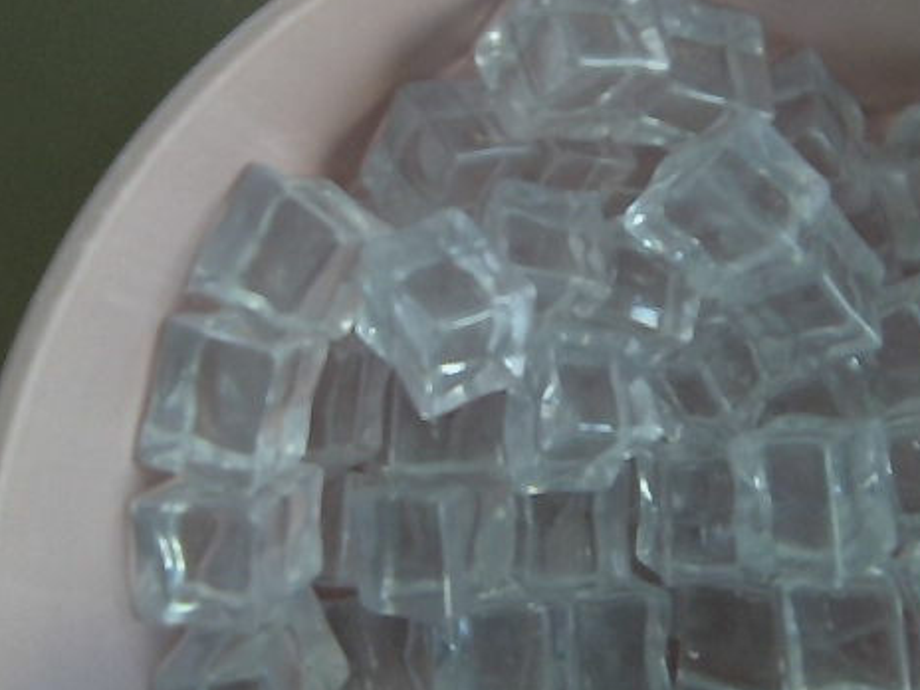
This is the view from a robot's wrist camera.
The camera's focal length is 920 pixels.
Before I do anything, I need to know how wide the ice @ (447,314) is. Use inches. Around 1.0 in, I'd say.
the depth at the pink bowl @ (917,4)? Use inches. 5.8 in or so.
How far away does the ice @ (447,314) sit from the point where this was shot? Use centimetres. The depth is 15.4 cm.
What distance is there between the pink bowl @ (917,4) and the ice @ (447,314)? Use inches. Somewhere around 3.6 in.
